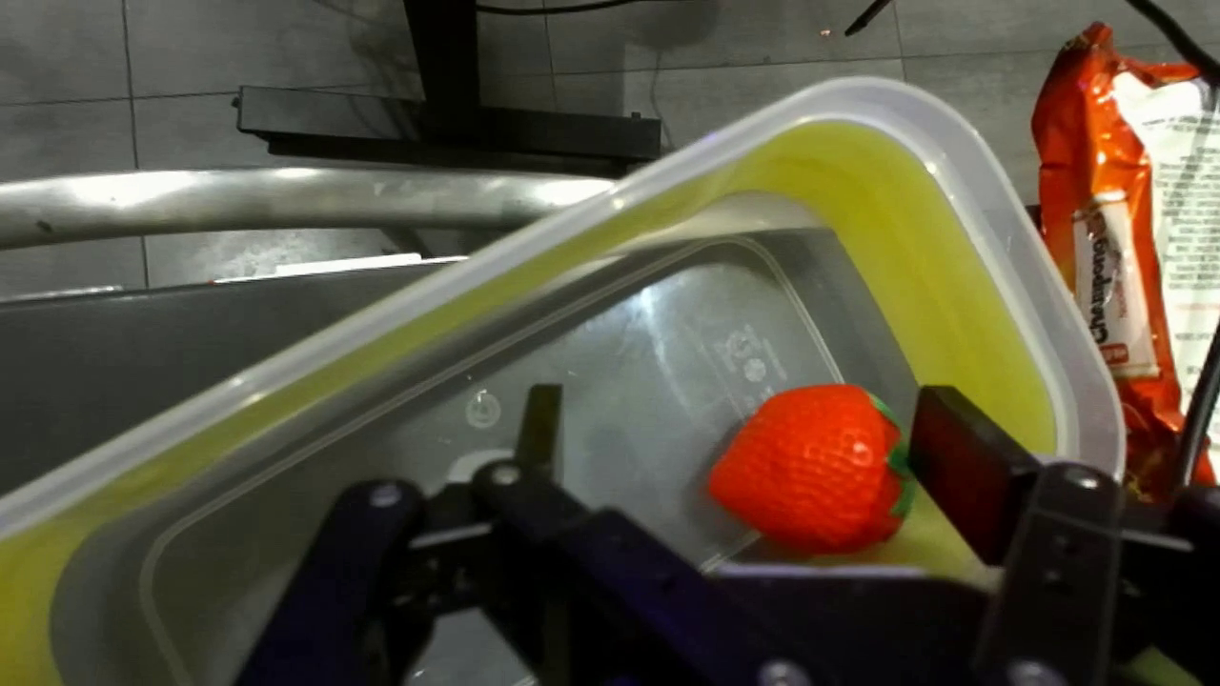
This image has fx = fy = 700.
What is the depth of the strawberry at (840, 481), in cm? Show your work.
True span ≈ 4.2 cm
Opposite edges: (752, 417), (900, 525)
Apparent span = √((900 − 752)² + (525 − 417)²) = 183 px
Depth = focal length × true span / apparent span = 700 × 4.2 / 183 = 16.1 cm
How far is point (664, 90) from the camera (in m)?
1.07
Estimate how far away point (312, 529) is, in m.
0.18
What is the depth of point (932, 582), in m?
0.10
